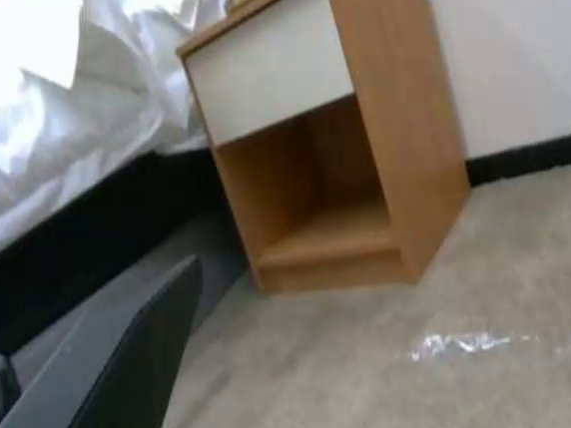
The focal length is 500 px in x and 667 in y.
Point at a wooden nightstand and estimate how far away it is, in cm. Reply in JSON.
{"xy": [321, 90], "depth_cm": 82.1}
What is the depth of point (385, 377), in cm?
67.7
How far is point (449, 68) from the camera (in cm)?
104.4
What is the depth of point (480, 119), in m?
1.04
